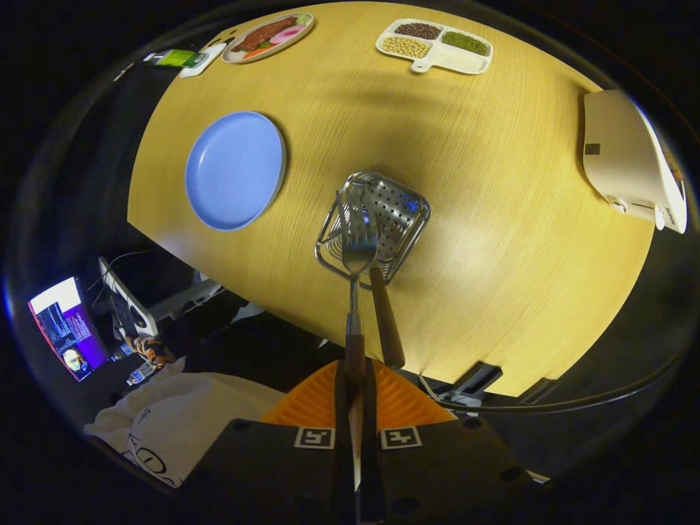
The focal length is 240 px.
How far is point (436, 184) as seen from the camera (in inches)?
10.21

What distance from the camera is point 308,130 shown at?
0.277 m

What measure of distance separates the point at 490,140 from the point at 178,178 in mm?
539

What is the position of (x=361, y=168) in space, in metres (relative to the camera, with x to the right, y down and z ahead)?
(0.013, -0.136, 0.278)

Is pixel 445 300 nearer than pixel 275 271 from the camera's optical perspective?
Yes

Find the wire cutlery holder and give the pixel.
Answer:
(405, 211)

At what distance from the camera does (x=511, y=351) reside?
0.288 metres

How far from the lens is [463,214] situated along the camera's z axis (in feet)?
0.857

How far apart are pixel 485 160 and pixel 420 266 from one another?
0.179 meters

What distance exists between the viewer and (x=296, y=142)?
28.8 cm

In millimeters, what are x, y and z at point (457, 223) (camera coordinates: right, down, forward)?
(130, -56, 267)

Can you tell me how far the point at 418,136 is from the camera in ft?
0.803

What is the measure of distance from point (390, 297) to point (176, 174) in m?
0.491

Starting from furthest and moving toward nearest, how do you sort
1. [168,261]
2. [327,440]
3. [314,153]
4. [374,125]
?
[168,261] > [314,153] > [374,125] > [327,440]

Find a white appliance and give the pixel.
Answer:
(629, 164)

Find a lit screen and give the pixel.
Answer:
(64, 328)

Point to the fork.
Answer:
(358, 248)

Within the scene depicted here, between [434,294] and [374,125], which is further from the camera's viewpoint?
[434,294]

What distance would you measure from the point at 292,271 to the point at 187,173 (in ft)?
0.916

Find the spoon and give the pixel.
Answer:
(387,321)

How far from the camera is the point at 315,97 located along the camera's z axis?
0.257 meters

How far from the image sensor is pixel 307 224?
32.3 centimetres

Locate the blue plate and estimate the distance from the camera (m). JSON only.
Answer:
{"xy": [235, 169], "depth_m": 0.319}
